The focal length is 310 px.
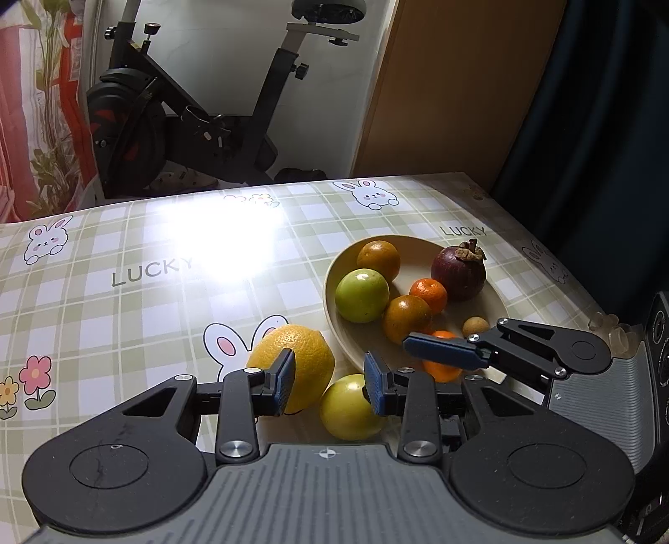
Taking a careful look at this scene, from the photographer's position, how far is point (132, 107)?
0.754 metres

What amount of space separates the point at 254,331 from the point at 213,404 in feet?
0.539

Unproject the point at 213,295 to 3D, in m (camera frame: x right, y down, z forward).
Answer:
(-0.104, 0.012, 0.272)

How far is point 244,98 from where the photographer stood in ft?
3.468

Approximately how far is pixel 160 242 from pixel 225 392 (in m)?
0.273

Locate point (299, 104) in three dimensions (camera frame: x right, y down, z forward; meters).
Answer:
(-0.116, -0.701, 1.097)

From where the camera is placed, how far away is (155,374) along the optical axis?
8.23 inches

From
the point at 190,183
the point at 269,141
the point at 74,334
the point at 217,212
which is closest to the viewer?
the point at 74,334

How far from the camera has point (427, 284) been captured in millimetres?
283

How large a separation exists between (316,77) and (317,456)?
125.5 cm

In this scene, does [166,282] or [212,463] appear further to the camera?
[166,282]

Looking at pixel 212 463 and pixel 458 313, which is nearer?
pixel 212 463

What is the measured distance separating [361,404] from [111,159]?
3.919ft

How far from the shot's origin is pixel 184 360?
0.224 metres

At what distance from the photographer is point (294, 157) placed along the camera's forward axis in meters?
1.258

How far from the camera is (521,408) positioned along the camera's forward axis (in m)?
0.071

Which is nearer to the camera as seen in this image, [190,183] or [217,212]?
[217,212]

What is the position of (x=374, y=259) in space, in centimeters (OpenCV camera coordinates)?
(4.3, -2.1, 28.6)

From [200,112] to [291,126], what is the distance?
523 mm

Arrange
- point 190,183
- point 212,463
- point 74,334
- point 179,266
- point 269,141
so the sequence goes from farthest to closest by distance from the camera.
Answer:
point 190,183 > point 269,141 > point 179,266 > point 74,334 > point 212,463

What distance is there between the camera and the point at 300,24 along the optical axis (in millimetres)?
629

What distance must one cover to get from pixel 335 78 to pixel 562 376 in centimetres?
121.5

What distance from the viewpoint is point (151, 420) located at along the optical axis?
0.214 ft
